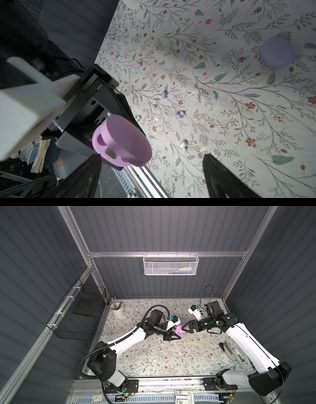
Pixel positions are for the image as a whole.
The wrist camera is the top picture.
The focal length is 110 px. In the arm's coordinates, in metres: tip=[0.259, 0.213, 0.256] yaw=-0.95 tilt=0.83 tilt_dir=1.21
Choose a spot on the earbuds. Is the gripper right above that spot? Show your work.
Earbuds: at (178, 115)
Going straight down, the gripper lands at: (201, 134)
Error right in the image ≈ -0.056 m
Error up in the image ≈ 0.047 m
Image right, in the arm's axes = (cos(yaw), sin(yaw)) = (cos(-0.95), sin(-0.95)) = (0.582, -0.813)
Image up, in the arm's axes = (-sin(yaw), cos(yaw)) = (0.813, 0.582)
Move = error right × image right + error up × image up = -0.056 × (0.582, -0.813) + 0.047 × (0.813, 0.582) = (0.006, 0.073) m
New position = tip + move = (0.259, 0.213) + (0.006, 0.073) = (0.265, 0.286) m
Length of the move = √(0.006² + 0.073²) = 0.073 m
Lined up (within 0.02 m)? 0.073 ≥ 0.02, so no
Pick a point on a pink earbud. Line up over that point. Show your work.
Pink earbud: at (139, 63)
Going straight down, the gripper lands at: (201, 134)
Error right in the image ≈ -0.208 m
Error up in the image ≈ 0.239 m
Image right, in the arm's axes = (cos(yaw), sin(yaw)) = (cos(-0.95), sin(-0.95)) = (0.582, -0.813)
Image up, in the arm's axes = (-sin(yaw), cos(yaw)) = (0.813, 0.582)
Move = error right × image right + error up × image up = -0.208 × (0.582, -0.813) + 0.239 × (0.813, 0.582) = (0.073, 0.308) m
New position = tip + move = (0.259, 0.213) + (0.073, 0.308) = (0.332, 0.521) m
Length of the move = √(0.073² + 0.308²) = 0.317 m
Lined up already (within 0.02 m)? 0.317 ≥ 0.02, so no
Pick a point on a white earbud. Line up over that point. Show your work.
White earbud: at (183, 144)
Going straight down, the gripper lands at: (201, 134)
Error right in the image ≈ -0.045 m
Error up in the image ≈ -0.028 m
Image right, in the arm's axes = (cos(yaw), sin(yaw)) = (cos(-0.95), sin(-0.95)) = (0.582, -0.813)
Image up, in the arm's axes = (-sin(yaw), cos(yaw)) = (0.813, 0.582)
Move = error right × image right + error up × image up = -0.045 × (0.582, -0.813) + (-0.028) × (0.813, 0.582) = (-0.049, 0.020) m
New position = tip + move = (0.259, 0.213) + (-0.049, 0.020) = (0.210, 0.233) m
Length of the move = √((-0.049)² + 0.020²) = 0.053 m
Lined up already (within 0.02 m)? 0.053 ≥ 0.02, so no
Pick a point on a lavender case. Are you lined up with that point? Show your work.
Lavender case: at (277, 51)
Going straight down, the gripper lands at: (201, 134)
Error right in the image ≈ 0.158 m
Error up in the image ≈ 0.160 m
Image right, in the arm's axes = (cos(yaw), sin(yaw)) = (cos(-0.95), sin(-0.95)) = (0.582, -0.813)
Image up, in the arm's axes = (-sin(yaw), cos(yaw)) = (0.813, 0.582)
Move = error right × image right + error up × image up = 0.158 × (0.582, -0.813) + 0.160 × (0.813, 0.582) = (0.222, -0.035) m
New position = tip + move = (0.259, 0.213) + (0.222, -0.035) = (0.481, 0.178) m
Length of the move = √(0.222² + (-0.035)²) = 0.225 m
Lined up (within 0.02 m)? 0.225 ≥ 0.02, so no
